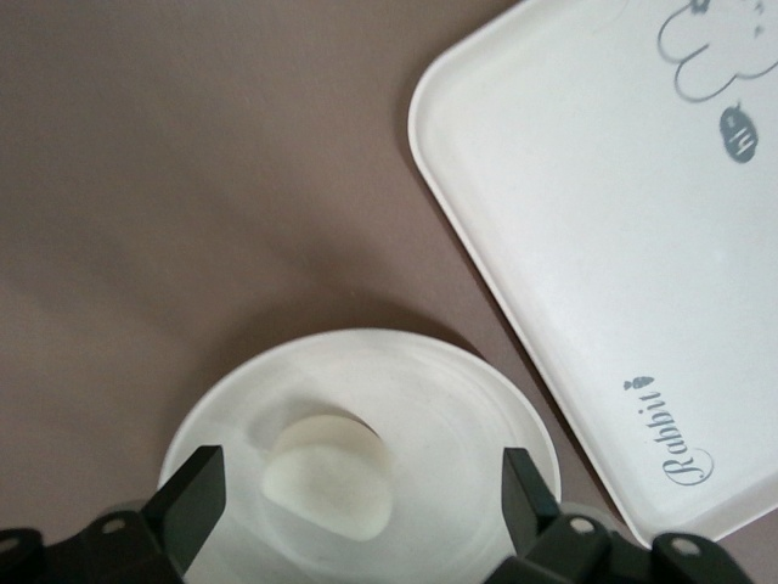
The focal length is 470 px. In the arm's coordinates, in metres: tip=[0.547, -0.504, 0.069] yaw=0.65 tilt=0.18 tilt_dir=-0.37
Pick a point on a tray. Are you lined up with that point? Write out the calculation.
Tray: pixel (596, 136)
Where the gripper would land: (358, 388)
Gap right in the image ≈ 0.110 m
Gap up in the image ≈ 0.116 m
Image right, in the arm's axes = (cos(yaw), sin(yaw)) = (cos(0.65), sin(0.65)) = (0.796, 0.605)
Image up, in the arm's axes = (-sin(yaw), cos(yaw)) = (-0.605, 0.796)
Move = gap right × image right + gap up × image up = 0.110 × (0.796, 0.605) + 0.116 × (-0.605, 0.796) = (0.017, 0.159) m
Goal = tip + move = (0.547, -0.504) + (0.017, 0.159) = (0.564, -0.345) m
Distance to move = √(0.017² + 0.159²) = 0.160 m
Lined up (within 0.02 m)? 0.160 ≥ 0.02, so no
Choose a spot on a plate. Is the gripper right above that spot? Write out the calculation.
Plate: pixel (444, 413)
Where the gripper would land: (358, 388)
Gap right in the image ≈ 0.043 m
Gap up in the image ≈ -0.015 m
Image right, in the arm's axes = (cos(yaw), sin(yaw)) = (cos(0.65), sin(0.65)) = (0.796, 0.605)
Image up, in the arm's axes = (-sin(yaw), cos(yaw)) = (-0.605, 0.796)
Move = gap right × image right + gap up × image up = 0.043 × (0.796, 0.605) + (-0.015) × (-0.605, 0.796) = (0.043, 0.014) m
Goal = tip + move = (0.547, -0.504) + (0.043, 0.014) = (0.590, -0.490) m
Distance to move = √(0.043² + 0.014²) = 0.045 m
Lined up (within 0.02 m)? 0.045 ≥ 0.02, so no
